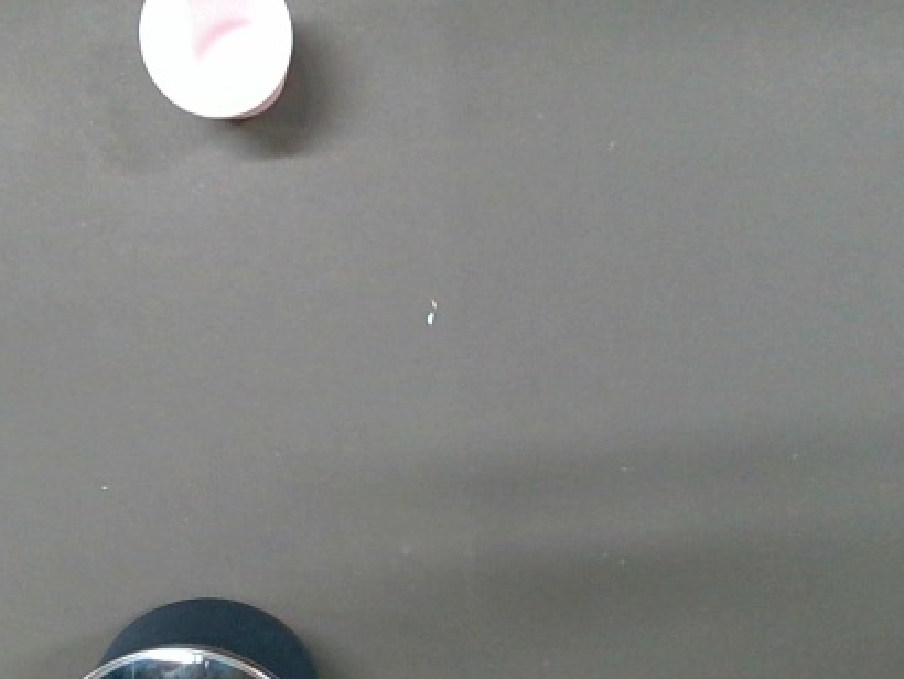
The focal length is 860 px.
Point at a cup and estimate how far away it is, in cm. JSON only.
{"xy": [214, 20], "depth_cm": 43.9}
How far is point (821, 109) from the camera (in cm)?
50.9
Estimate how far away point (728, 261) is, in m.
0.530
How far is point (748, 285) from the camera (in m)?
0.534
